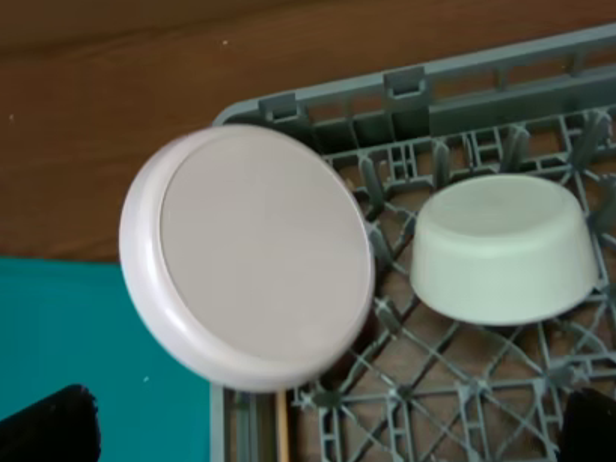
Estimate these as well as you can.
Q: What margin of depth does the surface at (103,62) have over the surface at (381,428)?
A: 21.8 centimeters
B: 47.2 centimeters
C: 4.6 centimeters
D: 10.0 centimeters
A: A
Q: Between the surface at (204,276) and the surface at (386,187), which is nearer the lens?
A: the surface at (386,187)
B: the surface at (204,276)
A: B
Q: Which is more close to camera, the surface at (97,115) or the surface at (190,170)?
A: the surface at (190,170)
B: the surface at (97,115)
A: A
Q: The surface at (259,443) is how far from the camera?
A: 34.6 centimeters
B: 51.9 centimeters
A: A
